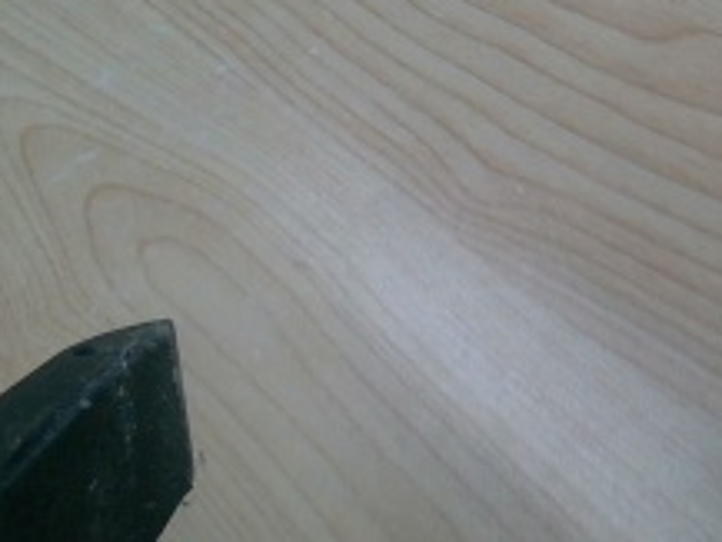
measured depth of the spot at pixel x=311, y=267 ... 154 millimeters.
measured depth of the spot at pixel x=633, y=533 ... 112 millimeters.
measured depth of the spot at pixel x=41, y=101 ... 199 millimeters.
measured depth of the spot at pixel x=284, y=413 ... 137 millimeters.
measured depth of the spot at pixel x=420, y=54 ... 182 millimeters.
